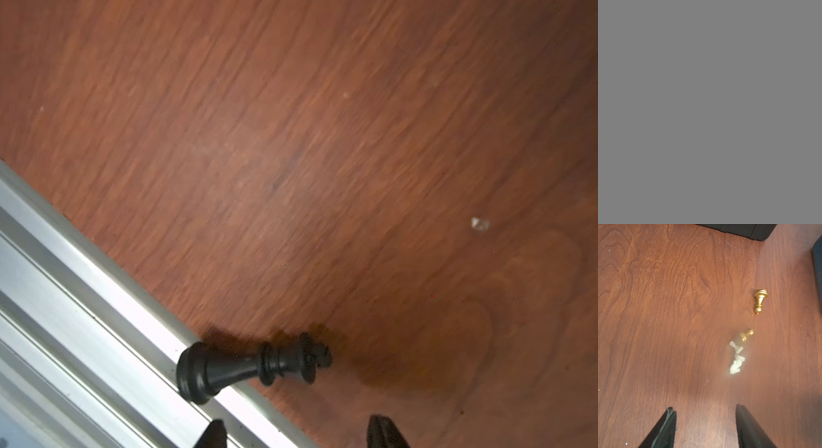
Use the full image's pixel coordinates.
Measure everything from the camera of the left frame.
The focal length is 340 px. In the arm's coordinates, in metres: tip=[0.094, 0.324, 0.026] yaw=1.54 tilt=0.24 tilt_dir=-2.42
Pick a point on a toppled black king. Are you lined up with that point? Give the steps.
Toppled black king: pixel (249, 365)
Where the gripper would land: (318, 392)
Offset right in the image ≈ -0.021 m
Offset up in the image ≈ 0.010 m
Image right, in the arm's axes = (cos(yaw), sin(yaw)) = (cos(1.54), sin(1.54)) = (0.031, 1.000)
Image up, in the arm's axes = (-sin(yaw), cos(yaw)) = (-1.000, 0.031)
Move = offset right × image right + offset up × image up = -0.021 × (0.031, 1.000) + 0.010 × (-1.000, 0.031) = (-0.011, -0.021) m
Target = tip + move = (0.094, 0.324) + (-0.011, -0.021) = (0.083, 0.303) m
Length of the move = √((-0.011)² + (-0.021)²) = 0.024 m
Lined up (within 0.02 m)? 0.024 ≥ 0.02, so no
